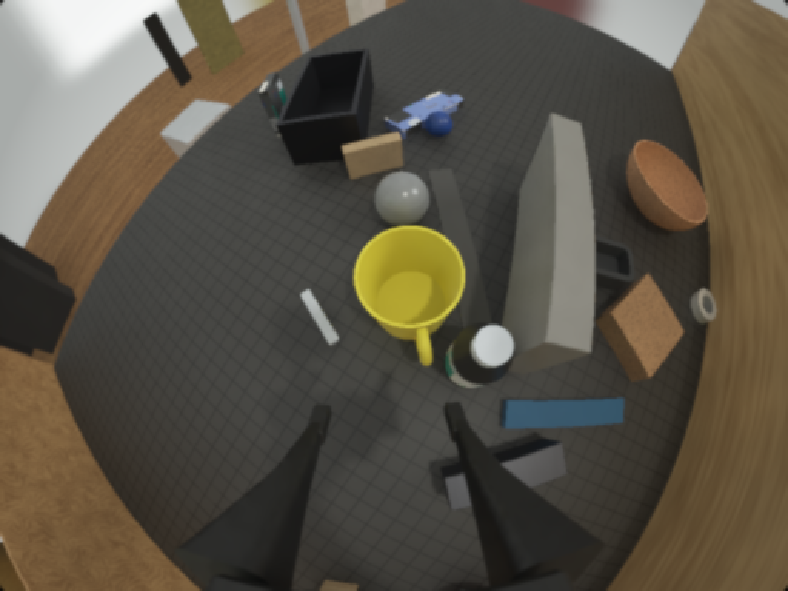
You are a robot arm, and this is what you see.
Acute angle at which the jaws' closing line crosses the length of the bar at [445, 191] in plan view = 84 degrees
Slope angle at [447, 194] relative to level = 0 degrees
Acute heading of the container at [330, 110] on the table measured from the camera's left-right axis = 89 degrees
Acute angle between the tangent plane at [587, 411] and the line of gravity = 90 degrees
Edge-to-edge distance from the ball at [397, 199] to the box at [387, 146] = 51 mm
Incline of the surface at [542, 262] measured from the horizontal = 90 degrees
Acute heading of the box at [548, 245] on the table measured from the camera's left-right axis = 74 degrees
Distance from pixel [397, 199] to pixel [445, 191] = 101 mm
